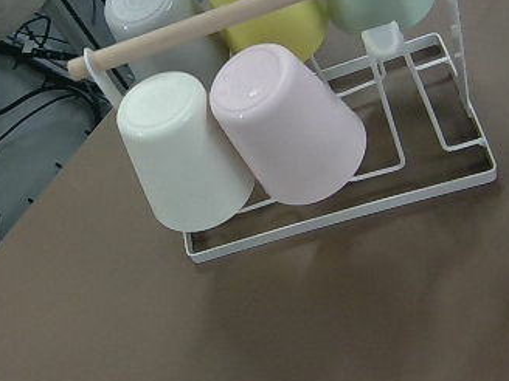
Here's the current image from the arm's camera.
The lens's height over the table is 45.7cm.
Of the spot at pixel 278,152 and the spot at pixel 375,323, the spot at pixel 375,323 is lower.
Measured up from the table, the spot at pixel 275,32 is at 14.5cm.
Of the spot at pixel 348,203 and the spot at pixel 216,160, the spot at pixel 216,160 is higher.
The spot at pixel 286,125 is 14.2cm above the table.
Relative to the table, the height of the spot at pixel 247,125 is 15.0cm.
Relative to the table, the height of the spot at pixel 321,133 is 12.4cm.
